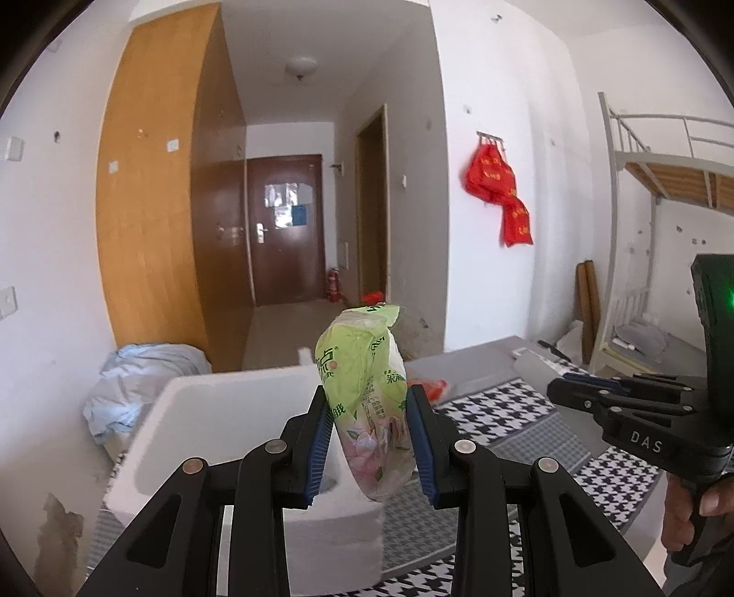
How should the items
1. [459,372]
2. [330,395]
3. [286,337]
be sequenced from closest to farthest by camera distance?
1. [330,395]
2. [459,372]
3. [286,337]

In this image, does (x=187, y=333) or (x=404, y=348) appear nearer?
(x=187, y=333)

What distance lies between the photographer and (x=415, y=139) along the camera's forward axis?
58.07 inches

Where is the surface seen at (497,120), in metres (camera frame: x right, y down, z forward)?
(0.761, -1.174, 1.231)

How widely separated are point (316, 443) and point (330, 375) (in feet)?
0.086

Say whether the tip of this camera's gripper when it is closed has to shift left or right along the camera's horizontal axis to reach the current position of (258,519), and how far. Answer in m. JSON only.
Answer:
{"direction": "left", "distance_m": 0.025}

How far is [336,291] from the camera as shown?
3.782m

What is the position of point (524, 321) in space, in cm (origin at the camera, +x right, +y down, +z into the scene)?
(107.4, 1.4, 174.1)

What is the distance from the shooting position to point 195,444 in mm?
213

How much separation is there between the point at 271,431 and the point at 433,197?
149.4 centimetres

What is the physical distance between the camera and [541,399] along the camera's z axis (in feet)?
1.424

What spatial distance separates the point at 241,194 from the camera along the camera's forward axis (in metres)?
2.863

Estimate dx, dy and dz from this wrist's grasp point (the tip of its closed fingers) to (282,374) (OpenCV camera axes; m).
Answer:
(-0.081, 0.018, 0.123)

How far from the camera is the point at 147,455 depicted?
13.7cm

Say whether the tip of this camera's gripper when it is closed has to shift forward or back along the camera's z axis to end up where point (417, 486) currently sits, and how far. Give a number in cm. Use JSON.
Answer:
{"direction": "forward", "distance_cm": 16.6}

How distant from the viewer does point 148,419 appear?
0.170 metres

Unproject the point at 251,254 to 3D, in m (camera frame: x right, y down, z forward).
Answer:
(-1.558, -0.858, 3.440)

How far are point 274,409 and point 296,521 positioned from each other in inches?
6.11

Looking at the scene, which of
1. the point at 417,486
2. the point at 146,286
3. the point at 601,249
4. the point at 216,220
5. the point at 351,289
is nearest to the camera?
the point at 417,486

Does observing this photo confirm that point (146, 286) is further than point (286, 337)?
No

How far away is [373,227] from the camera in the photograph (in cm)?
271.5

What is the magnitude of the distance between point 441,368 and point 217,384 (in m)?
0.448

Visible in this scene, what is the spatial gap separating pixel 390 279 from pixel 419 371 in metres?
1.669

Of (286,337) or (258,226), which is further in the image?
(258,226)

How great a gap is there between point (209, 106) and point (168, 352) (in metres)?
1.392

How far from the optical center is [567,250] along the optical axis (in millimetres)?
1709

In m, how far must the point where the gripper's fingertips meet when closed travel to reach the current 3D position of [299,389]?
0.144
